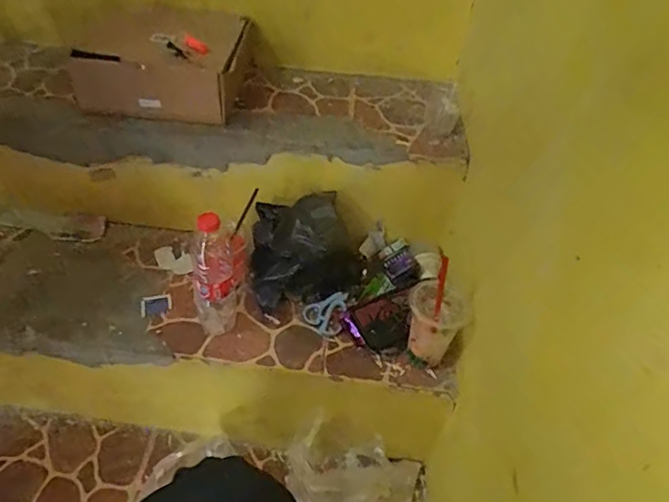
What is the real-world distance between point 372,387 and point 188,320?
0.339 metres

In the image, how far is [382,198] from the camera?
0.967 m

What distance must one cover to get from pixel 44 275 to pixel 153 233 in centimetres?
22.6

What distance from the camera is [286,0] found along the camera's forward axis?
3.490ft

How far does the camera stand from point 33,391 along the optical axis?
0.955 metres

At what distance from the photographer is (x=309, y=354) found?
83.0 cm

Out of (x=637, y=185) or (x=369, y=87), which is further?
(x=369, y=87)

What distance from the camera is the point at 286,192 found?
971 mm

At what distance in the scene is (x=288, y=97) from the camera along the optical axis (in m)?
1.042

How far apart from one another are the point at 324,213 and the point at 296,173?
0.362ft

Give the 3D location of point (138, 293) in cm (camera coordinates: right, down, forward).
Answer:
(-36.8, 7.9, 92.6)

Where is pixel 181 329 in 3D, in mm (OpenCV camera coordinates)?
(-266, 136, 859)

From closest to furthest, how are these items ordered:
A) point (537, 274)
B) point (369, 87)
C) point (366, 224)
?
point (537, 274), point (366, 224), point (369, 87)

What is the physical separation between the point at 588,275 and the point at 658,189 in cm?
17.3

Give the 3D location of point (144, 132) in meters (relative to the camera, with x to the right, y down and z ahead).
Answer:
(-0.414, -0.258, 1.077)

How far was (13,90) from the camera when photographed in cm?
108.3

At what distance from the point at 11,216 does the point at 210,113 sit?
0.474m

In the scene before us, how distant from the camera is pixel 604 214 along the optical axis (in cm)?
79.7

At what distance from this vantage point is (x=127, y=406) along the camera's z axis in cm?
93.4

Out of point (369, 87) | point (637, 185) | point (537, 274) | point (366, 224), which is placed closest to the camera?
point (637, 185)

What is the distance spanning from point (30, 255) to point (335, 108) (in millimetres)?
688

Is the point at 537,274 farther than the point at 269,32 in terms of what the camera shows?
No
